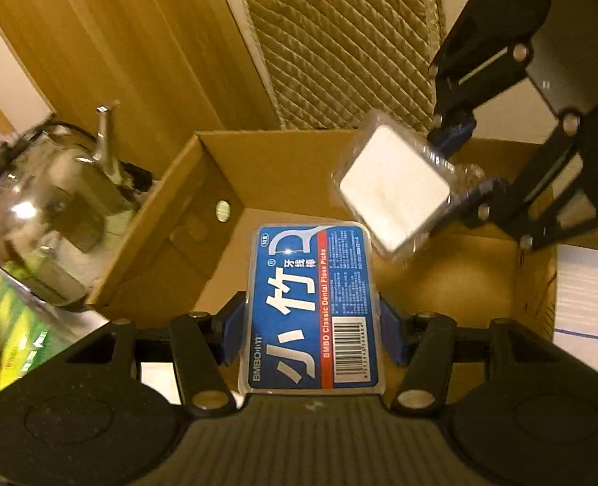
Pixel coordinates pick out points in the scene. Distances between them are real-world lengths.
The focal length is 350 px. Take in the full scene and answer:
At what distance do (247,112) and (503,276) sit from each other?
0.766 meters

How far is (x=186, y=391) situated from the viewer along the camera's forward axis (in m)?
0.065

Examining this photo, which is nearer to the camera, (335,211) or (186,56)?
(335,211)

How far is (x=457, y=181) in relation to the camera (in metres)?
0.132

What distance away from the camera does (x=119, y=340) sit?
7.9 cm

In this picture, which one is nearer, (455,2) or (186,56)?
(455,2)

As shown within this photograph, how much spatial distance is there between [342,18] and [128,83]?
1.408ft

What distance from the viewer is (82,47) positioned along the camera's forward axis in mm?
444

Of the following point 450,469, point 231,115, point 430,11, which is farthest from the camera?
point 231,115

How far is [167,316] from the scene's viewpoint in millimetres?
354

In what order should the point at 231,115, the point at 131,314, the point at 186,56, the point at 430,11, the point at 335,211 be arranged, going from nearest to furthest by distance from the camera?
1. the point at 131,314
2. the point at 335,211
3. the point at 430,11
4. the point at 186,56
5. the point at 231,115

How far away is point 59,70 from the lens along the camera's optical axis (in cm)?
42.6

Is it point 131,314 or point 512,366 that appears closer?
point 512,366

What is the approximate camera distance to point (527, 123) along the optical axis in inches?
25.05

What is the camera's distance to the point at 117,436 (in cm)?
4.9

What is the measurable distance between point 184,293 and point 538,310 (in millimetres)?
333

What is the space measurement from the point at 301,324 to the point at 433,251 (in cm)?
24.3

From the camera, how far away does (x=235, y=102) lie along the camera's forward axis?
0.818 m

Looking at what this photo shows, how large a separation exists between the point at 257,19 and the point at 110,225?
0.547 metres

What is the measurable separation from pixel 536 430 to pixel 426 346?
0.120 feet

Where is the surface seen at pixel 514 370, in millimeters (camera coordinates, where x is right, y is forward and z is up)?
(46, 62, -29)

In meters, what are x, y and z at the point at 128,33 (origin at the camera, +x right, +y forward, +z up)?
(-0.324, 0.512, 0.378)

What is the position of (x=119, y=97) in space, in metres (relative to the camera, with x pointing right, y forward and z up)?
(-0.333, 0.545, 0.257)
